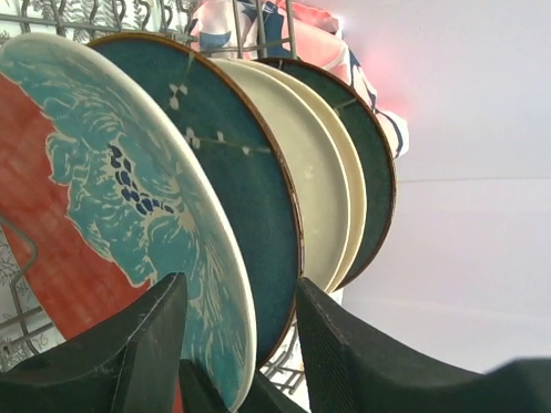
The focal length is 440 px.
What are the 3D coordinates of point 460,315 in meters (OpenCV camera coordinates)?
(0.313, 0.185, 0.749)

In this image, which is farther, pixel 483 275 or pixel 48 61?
pixel 483 275

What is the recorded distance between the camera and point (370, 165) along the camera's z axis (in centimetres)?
34.5

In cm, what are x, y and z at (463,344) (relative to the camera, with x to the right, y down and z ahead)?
(31.1, 23.0, 72.8)

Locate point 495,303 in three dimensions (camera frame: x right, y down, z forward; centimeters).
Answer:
(36.1, 16.2, 73.2)

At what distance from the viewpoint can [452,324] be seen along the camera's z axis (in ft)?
2.45

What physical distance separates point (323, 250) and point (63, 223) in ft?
0.55

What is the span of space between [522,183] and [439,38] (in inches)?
15.46

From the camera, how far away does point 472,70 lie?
0.56m

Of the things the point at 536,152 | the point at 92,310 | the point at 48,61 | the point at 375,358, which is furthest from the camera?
the point at 536,152

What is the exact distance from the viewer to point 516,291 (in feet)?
2.38

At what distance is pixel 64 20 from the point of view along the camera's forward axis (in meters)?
0.33

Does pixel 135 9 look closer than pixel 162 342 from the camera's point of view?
No

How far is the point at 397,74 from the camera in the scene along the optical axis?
0.59 metres

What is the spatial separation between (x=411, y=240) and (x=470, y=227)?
102 mm

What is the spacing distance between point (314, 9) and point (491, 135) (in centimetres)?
35.0

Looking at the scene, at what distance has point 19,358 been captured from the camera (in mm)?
286

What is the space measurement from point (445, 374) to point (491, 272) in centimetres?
76.7

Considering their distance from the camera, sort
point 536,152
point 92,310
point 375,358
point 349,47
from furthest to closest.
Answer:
point 536,152 > point 349,47 > point 92,310 > point 375,358

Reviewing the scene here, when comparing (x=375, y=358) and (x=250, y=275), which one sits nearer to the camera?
(x=375, y=358)

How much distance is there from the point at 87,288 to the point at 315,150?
17.0 centimetres

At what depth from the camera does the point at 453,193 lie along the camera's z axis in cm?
83.5

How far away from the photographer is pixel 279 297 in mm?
214
